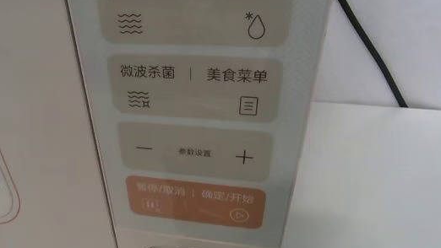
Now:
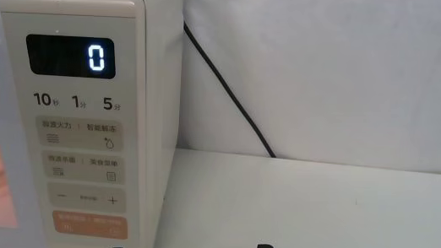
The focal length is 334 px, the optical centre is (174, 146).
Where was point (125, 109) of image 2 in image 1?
out of view
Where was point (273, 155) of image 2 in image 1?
[403, 104]
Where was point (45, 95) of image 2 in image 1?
out of view
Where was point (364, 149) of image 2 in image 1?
out of view
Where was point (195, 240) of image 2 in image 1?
[325, 223]
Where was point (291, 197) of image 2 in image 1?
out of view
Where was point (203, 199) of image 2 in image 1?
[320, 163]
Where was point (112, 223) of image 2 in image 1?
[236, 201]
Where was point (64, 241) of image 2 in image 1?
[146, 229]
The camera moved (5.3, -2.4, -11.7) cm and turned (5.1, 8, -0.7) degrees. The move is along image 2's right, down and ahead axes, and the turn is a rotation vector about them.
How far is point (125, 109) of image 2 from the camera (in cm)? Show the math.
Match in image 1: out of view, so can't triangulate
Estimated depth ~ 20.7 cm
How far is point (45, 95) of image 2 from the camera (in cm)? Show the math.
Match in image 1: out of view, so can't triangulate
Estimated depth ~ 20.8 cm
